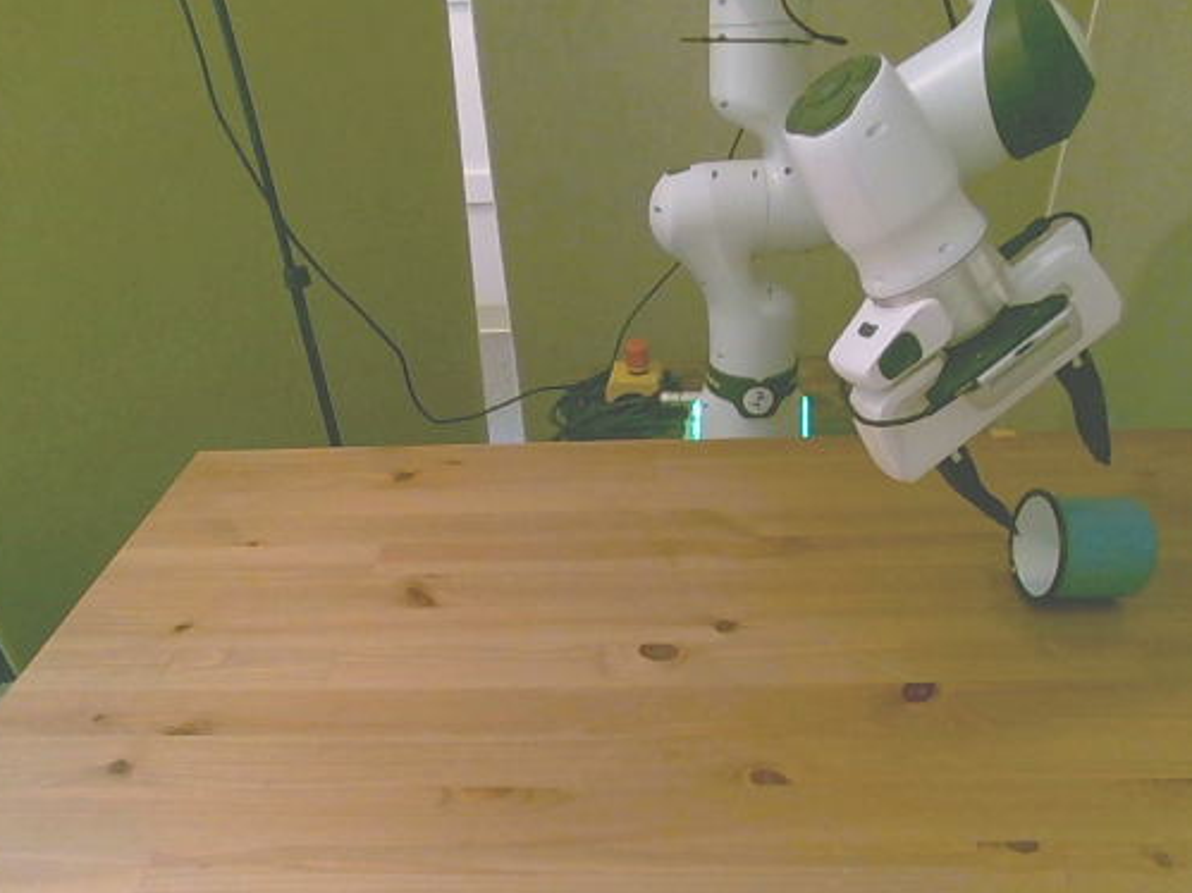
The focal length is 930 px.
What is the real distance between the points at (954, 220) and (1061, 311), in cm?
11.9
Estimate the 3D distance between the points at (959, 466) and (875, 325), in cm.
12.4
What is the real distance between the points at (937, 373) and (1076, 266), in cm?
11.5
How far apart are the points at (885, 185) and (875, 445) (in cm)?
17.5
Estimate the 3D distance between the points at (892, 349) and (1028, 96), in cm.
17.2
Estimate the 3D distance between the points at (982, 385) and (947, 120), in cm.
17.6
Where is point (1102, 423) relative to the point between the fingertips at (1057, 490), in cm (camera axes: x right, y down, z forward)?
2.1, -4.8, -2.5
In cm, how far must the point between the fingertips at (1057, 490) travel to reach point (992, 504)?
6.1
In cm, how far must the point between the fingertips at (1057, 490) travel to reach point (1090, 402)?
7.2
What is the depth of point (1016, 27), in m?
0.57
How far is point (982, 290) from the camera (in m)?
0.59
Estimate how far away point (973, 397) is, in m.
0.65
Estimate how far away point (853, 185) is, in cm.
56.7
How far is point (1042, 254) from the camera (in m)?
0.63
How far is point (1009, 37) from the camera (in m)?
0.57
